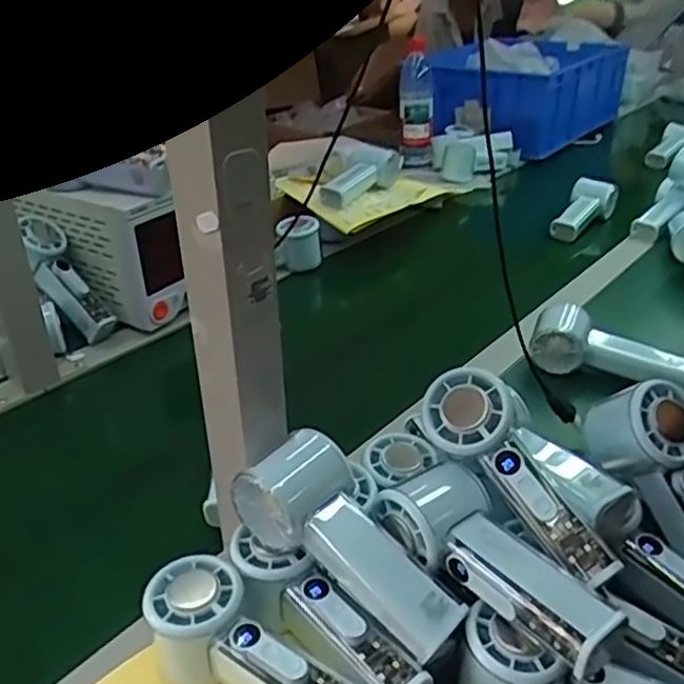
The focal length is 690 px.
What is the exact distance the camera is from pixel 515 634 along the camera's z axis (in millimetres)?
384

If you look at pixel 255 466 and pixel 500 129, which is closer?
pixel 255 466

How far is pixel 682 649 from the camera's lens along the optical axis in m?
0.403

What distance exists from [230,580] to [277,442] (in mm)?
90

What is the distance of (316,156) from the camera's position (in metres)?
1.041

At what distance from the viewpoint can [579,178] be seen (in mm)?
1044

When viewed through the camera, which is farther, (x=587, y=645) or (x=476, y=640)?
(x=476, y=640)

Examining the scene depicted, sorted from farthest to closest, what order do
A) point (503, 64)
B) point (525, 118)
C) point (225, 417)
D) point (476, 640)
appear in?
point (503, 64) > point (525, 118) > point (225, 417) > point (476, 640)

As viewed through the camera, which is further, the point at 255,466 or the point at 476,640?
the point at 255,466

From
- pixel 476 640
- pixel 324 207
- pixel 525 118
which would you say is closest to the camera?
pixel 476 640

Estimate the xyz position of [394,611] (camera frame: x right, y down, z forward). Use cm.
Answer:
(2.9, 15.3, 38.9)

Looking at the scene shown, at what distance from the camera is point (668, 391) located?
1.503ft

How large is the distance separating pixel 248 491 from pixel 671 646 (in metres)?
0.266

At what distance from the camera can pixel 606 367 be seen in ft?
2.223

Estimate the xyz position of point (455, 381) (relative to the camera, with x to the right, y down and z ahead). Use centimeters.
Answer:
(7.4, 2.6, 45.0)

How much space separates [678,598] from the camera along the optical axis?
0.437m

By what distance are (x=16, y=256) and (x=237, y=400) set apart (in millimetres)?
332

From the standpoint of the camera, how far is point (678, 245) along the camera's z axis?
86.8cm

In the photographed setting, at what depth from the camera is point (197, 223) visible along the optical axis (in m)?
0.368

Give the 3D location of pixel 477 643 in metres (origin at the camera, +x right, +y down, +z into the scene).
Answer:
(0.075, 0.167, 0.381)

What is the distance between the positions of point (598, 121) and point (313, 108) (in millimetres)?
1650

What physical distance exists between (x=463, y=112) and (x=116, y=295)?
0.834 meters

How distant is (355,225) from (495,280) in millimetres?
306
